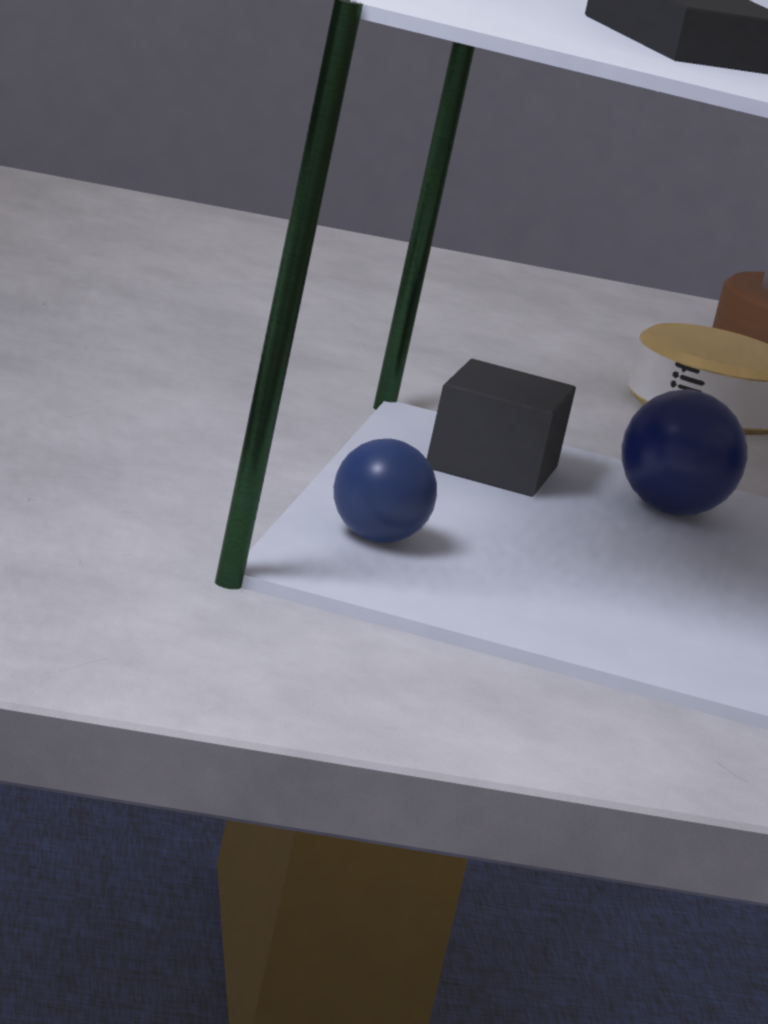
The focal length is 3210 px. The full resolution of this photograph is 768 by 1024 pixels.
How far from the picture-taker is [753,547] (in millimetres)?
1430

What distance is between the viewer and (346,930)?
2.77 meters

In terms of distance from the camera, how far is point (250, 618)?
1220 mm

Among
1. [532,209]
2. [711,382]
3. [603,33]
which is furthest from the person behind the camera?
[532,209]

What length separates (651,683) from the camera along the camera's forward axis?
1228 mm

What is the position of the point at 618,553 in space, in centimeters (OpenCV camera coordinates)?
(10.1, 1.8, 137.9)

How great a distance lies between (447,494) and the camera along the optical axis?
140.9cm

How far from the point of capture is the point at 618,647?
1.26 metres

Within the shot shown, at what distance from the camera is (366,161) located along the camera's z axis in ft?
17.25

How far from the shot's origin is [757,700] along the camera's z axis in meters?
1.24

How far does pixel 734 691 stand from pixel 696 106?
12.446 ft

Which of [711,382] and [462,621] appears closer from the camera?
[462,621]

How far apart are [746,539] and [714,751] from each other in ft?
0.87

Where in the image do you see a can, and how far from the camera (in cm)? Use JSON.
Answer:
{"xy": [704, 369], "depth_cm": 162.1}

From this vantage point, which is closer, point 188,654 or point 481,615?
point 188,654

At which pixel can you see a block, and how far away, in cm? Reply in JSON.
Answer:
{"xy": [500, 427], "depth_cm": 142.7}

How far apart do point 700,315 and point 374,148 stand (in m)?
3.41

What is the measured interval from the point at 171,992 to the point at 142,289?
1.46 m

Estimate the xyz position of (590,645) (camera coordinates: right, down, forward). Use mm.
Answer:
(81, 52, 1256)
